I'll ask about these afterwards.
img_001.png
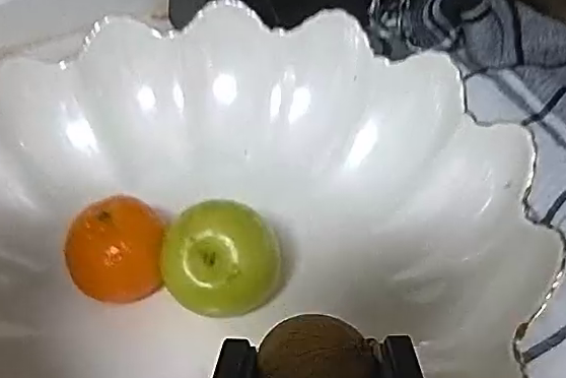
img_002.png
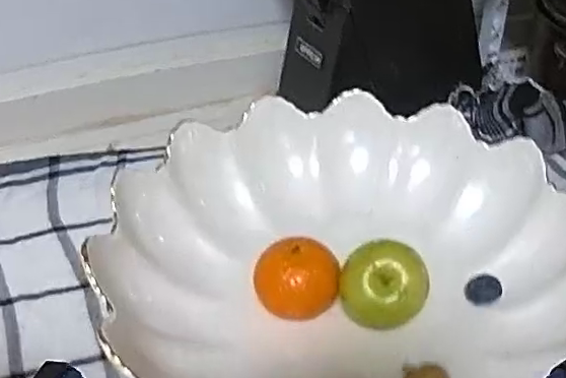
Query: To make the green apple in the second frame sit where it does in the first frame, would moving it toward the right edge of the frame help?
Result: no
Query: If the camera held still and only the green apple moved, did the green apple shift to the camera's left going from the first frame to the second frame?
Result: no
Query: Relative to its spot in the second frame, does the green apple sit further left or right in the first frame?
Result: left
